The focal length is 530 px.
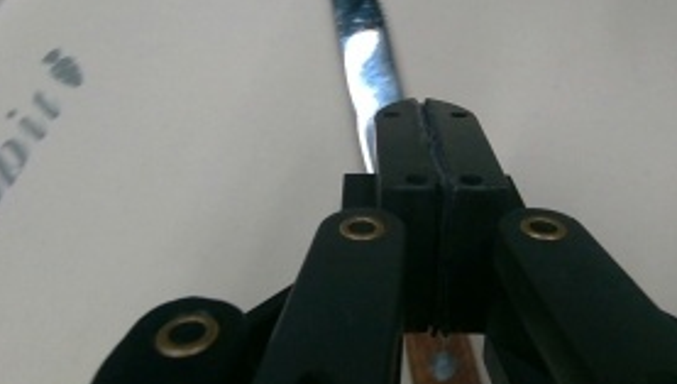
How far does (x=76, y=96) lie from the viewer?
6.87 inches

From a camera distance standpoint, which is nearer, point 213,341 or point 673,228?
point 213,341

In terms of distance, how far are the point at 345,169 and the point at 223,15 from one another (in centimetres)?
7.2

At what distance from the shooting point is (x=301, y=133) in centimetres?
15.3

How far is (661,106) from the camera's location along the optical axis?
135 mm

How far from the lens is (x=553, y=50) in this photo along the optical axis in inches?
5.80

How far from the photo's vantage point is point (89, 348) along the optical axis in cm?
14.2

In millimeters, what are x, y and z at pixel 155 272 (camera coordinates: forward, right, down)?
(146, -48, 21)

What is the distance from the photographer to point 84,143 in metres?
0.167

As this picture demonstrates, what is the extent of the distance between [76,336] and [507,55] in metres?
0.139

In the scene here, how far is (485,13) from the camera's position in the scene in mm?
157

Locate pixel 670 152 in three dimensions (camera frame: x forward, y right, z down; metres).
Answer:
(0.130, 0.086, -0.010)

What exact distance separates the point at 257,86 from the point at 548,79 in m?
0.086

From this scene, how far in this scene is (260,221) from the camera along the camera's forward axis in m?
0.146

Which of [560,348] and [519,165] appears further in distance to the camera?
[519,165]

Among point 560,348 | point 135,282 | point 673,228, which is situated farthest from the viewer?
point 135,282

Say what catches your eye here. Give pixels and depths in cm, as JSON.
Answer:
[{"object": "tray", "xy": [658, 45], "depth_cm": 14.1}]
